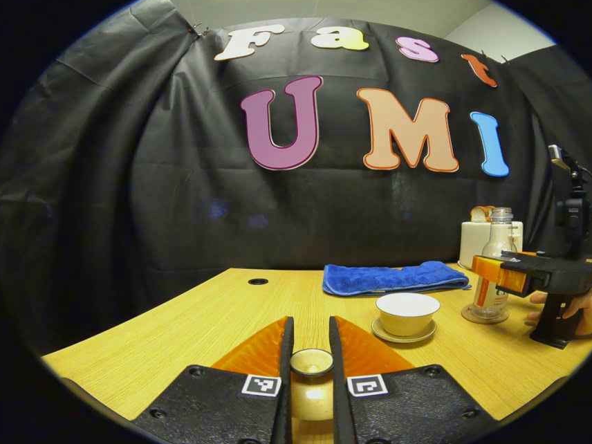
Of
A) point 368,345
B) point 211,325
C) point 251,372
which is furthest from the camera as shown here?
point 211,325

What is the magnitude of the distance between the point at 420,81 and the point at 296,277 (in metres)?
0.873

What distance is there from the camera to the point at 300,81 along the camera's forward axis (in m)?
0.497

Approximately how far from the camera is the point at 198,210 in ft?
2.182

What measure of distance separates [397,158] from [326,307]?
0.500 meters

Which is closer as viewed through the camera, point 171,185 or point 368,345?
point 368,345

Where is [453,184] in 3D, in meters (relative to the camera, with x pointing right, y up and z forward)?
(0.495, 0.138, 0.563)

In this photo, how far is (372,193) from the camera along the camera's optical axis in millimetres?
610

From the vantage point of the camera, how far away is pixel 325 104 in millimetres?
590

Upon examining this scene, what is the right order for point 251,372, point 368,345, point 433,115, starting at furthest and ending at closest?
point 433,115 → point 368,345 → point 251,372

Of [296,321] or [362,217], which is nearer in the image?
[296,321]

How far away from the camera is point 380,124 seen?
563 millimetres

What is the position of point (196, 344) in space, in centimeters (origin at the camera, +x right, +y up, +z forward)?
(-14.0, -18.7, 23.6)

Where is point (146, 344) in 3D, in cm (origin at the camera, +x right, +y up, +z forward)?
(-21.0, -18.8, 20.8)

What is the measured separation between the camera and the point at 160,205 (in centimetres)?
60.7

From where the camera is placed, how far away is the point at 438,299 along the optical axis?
348 millimetres

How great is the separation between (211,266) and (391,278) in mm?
546

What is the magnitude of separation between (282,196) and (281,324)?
544mm

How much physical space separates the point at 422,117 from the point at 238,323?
2.579 ft

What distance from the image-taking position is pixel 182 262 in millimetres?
637

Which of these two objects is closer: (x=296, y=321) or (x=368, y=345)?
(x=368, y=345)

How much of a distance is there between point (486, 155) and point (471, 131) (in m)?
0.110

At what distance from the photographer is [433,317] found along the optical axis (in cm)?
27.9
